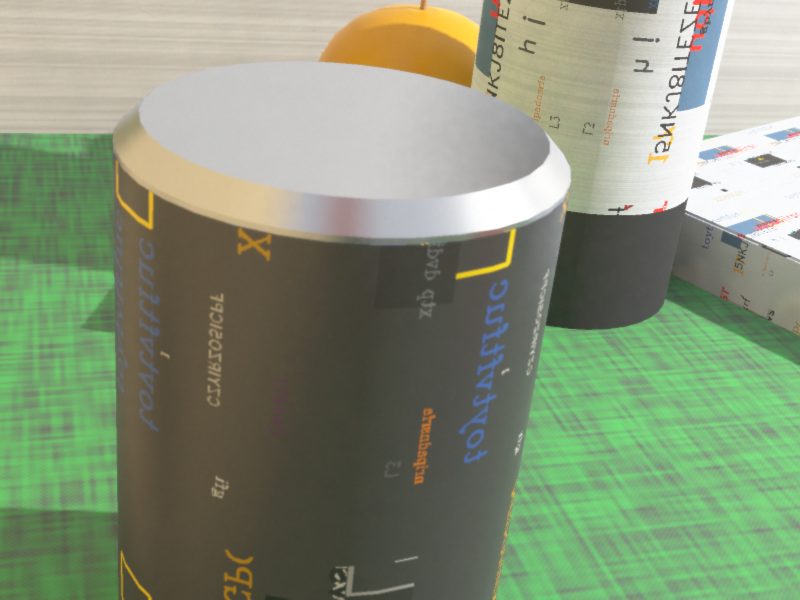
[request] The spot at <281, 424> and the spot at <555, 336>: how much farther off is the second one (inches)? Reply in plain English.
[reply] The distance from the camera to the spot at <555, 336> exceeds that to the spot at <281, 424> by 7.6 inches.
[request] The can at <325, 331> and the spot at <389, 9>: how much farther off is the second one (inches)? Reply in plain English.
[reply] The distance from the camera to the spot at <389, 9> exceeds that to the can at <325, 331> by 10.3 inches.
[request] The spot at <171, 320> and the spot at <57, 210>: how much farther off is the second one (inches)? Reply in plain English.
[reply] The distance from the camera to the spot at <57, 210> exceeds that to the spot at <171, 320> by 9.4 inches.
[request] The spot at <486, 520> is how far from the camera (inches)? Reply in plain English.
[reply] Measured from the camera, the spot at <486, 520> is 7.7 inches away.
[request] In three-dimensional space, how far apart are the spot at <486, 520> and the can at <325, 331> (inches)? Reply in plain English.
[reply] Measured point to point, the spot at <486, 520> and the can at <325, 331> are 2.1 inches apart.
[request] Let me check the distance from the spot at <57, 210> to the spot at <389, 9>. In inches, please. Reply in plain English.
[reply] The estimated distance from the spot at <389, 9> to the spot at <57, 210> is 5.5 inches.
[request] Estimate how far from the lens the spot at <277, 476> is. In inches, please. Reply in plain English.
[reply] The distance from the camera to the spot at <277, 476> comes out to 6.8 inches.
